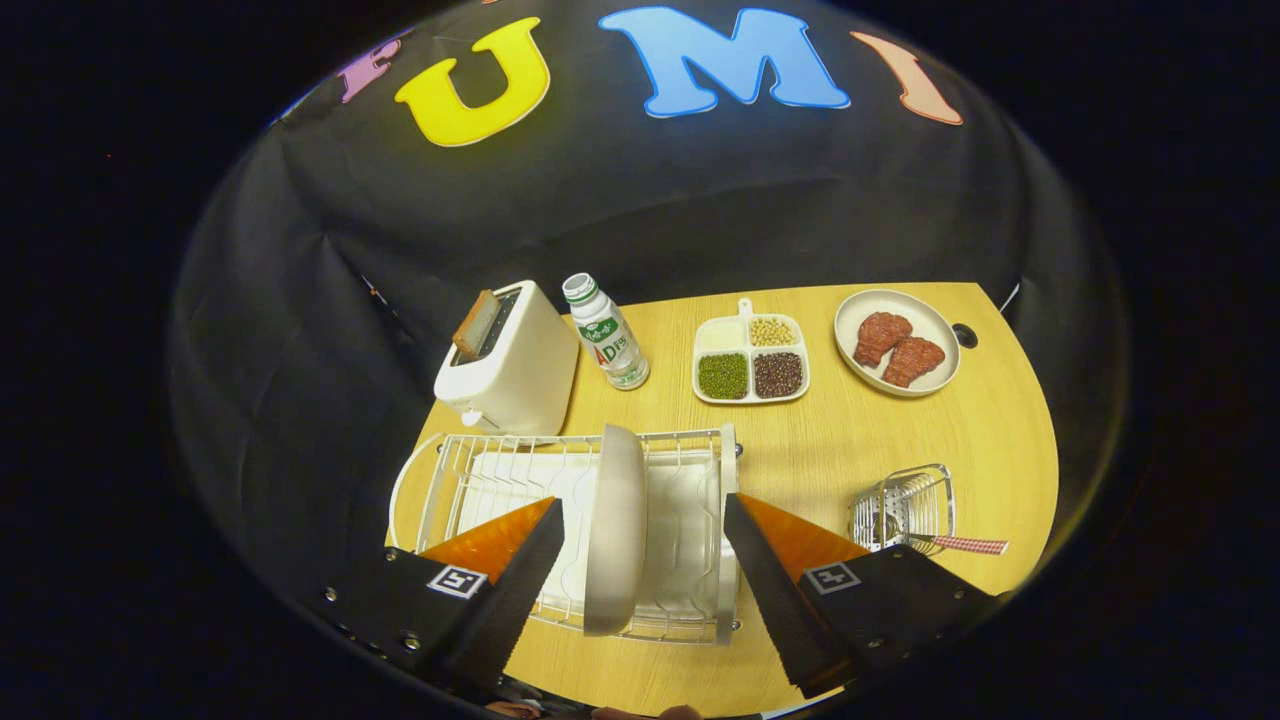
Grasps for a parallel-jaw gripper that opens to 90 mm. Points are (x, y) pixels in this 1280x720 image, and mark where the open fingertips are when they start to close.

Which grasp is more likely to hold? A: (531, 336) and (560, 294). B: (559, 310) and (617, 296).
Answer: B

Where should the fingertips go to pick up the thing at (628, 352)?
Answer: [[564, 315], [614, 293]]

